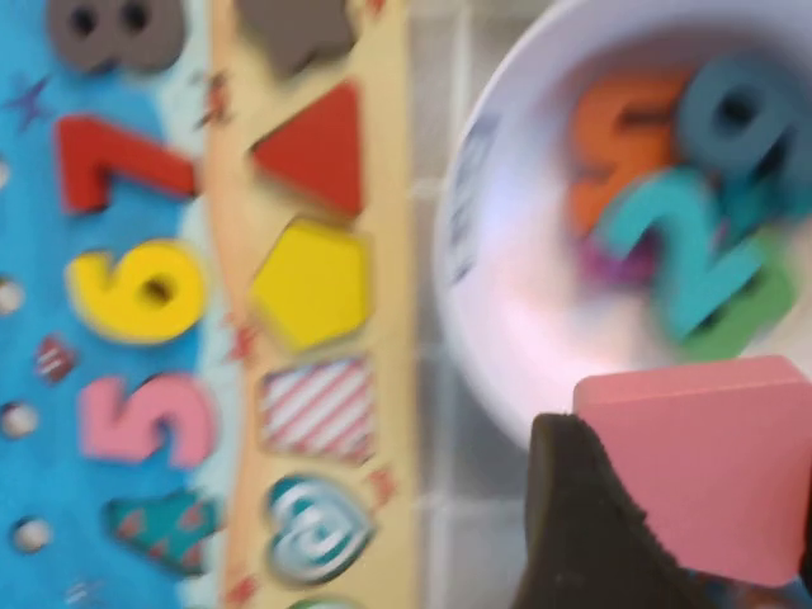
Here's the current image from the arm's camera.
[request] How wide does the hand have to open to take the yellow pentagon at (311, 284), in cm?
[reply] ~3.3 centimeters
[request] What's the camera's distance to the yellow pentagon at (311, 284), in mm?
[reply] ~224 millimeters
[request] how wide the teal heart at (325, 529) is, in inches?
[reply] ~1.2 inches
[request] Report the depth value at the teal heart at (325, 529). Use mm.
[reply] ~246 millimeters
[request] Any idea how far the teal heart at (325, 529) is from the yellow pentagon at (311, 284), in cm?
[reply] ~8.0 centimeters
